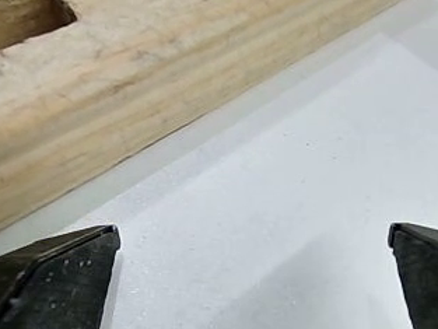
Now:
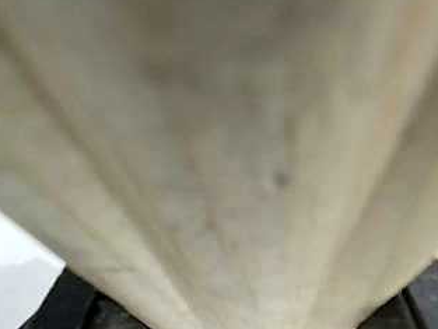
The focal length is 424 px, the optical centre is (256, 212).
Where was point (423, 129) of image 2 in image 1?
out of view
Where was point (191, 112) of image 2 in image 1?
out of view
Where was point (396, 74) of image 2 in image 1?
out of view
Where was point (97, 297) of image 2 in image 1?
on the gripper
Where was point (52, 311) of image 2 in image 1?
on the gripper
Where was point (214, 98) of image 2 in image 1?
out of view
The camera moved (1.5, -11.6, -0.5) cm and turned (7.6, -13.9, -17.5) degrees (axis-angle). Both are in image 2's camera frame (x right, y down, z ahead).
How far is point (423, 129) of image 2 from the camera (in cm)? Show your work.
Same point in image 1: out of view, so can't triangulate
Depth ≈ 5.4 cm
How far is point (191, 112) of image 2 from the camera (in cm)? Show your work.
Same point in image 1: out of view, so can't triangulate
Depth ≈ 5.3 cm
